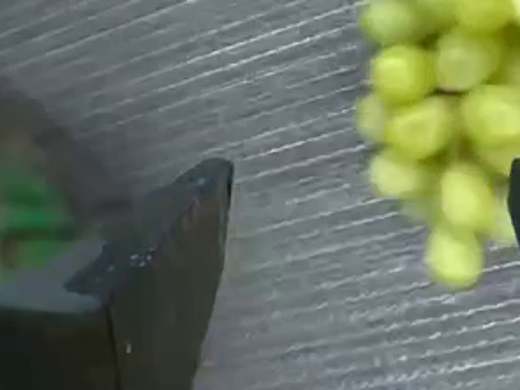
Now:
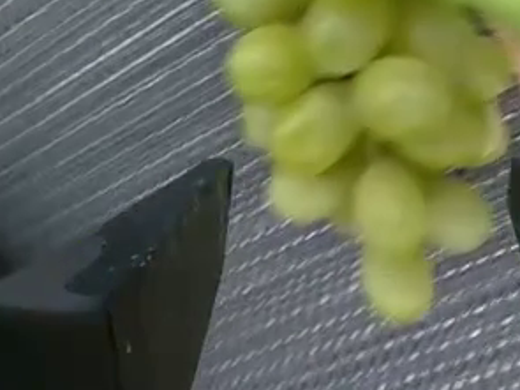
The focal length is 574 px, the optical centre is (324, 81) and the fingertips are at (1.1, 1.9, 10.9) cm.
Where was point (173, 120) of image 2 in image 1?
[285, 105]
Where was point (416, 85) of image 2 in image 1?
[515, 108]
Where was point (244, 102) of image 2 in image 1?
[365, 97]
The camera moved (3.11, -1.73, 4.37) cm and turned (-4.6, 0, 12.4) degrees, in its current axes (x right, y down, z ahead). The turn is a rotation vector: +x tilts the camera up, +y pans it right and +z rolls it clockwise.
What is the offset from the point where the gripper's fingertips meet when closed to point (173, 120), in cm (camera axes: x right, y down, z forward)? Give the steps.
Match in image 1: (285, 105)
Lens distortion: small
With the camera's turn undone = (285, 105) rotated by (4.6, 0, -12.4) degrees = (286, 67)
Parallax in x = 286 - 173 = 113 px
Pixels from centre = 286 - 324 = -38 px
Depth = (focal length * move right - pixels from centre * move ahead) / parallax = (574 * 3.11 - (-38) * 4.37) / 113 = (1785.14 - (-166.06)) / 113 = 1951.2 / 113 = 17.3 cm
Right of the camera = (x - centre x) * depth / focal length = (173 - 324) * 17.3 / 574 = -4.6 cm
Down from the camera = (y - centre y) * depth / focal length = (120 - 81) * 17.3 / 574 = 1.2 cm
Offset = (right, down, depth) - fingertips = (-4.6, 1.2, 17.3) - (1.1, 1.9, 10.9) = (-5.7, -0.7, 6.4) cm
Between the fingers? no
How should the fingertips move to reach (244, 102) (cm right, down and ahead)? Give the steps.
Match in image 1: (365, 97)
Lens distortion: small
With the camera's turn undone = (365, 97) rotated by (4.6, 0, -12.4) degrees = (363, 42)
Parallax in x = 363 - 244 = 119 px
Pixels from centre = 363 - 324 = 39 px
Depth = (focal length * move right - pixels from centre * move ahead) / parallax = (574 * 3.11 - 39 * 4.37) / 119 = (1785.14 - 170.43) / 119 = 1614.71 / 119 = 13.6 cm
Right of the camera = (x - centre x) * depth / focal length = (244 - 324) * 13.6 / 574 = -1.9 cm
Down from the camera = (y - centre y) * depth / focal length = (102 - 81) * 13.6 / 574 = 0.5 cm
Offset = (right, down, depth) - fingertips = (-1.9, 0.5, 13.6) - (1.1, 1.9, 10.9) = (-3.0, -1.4, 2.7) cm
Between the fingers? no
